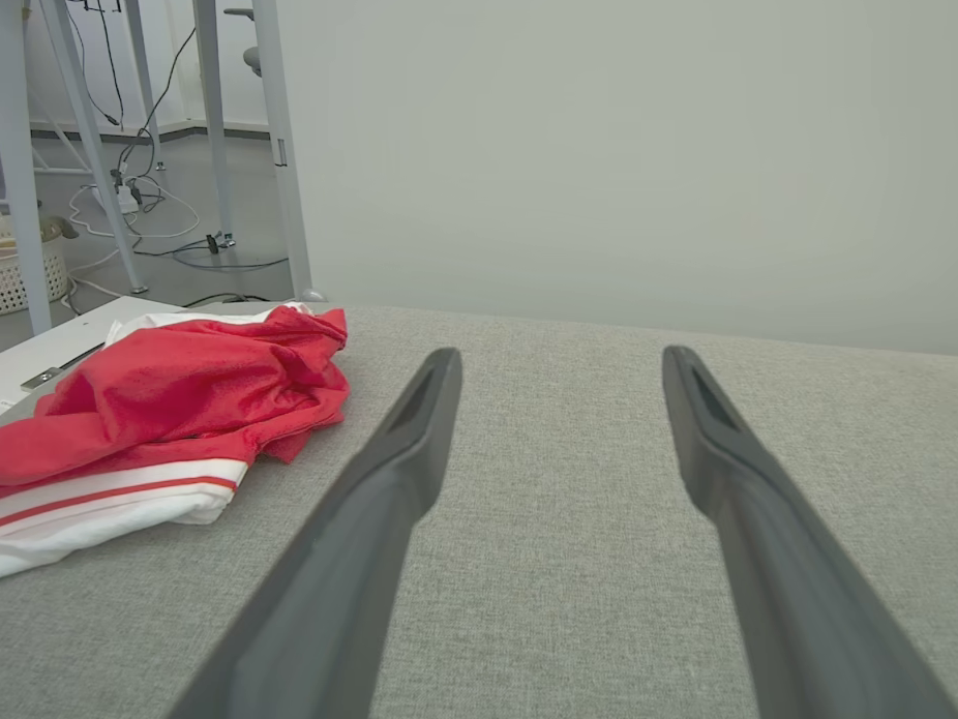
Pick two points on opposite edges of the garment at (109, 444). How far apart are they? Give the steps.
True size ≈ 8.3 cm
Endpoints: (82, 363), (138, 528)
Apparent size = sqrt((138 - 82)^2 + (528 - 363)^2) = 174 px
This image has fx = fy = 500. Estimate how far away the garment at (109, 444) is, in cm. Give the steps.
Depth = focal length * true size / apparent size = 500 * 8.3 / 174 = 23.9 cm
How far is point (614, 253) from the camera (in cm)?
67.6
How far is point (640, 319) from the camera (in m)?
0.716
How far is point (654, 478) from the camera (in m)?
0.290
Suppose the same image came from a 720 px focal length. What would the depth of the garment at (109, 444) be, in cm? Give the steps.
Depth = focal length * true size / apparent size = 720 * 8.3 / 174 = 34.3 cm
